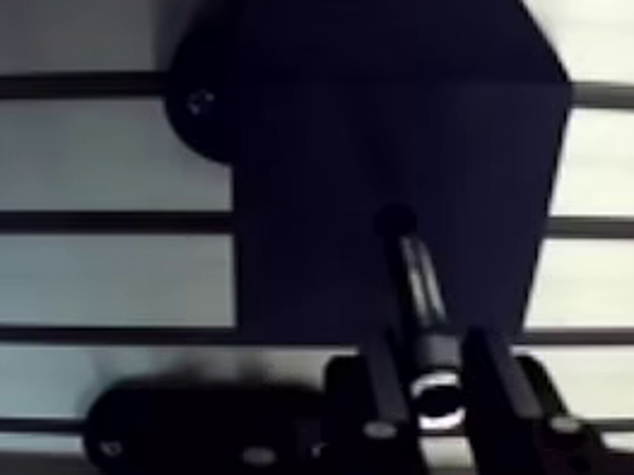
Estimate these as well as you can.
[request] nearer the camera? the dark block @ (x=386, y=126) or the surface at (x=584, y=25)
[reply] dark block @ (x=386, y=126)
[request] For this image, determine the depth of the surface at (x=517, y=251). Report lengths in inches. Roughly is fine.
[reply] 9
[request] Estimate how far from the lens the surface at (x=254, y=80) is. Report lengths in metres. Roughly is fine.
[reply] 0.19
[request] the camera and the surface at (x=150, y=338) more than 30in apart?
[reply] No.
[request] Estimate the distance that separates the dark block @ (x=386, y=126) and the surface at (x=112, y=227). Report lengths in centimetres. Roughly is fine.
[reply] 13
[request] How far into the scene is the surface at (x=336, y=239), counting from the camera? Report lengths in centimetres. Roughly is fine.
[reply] 22
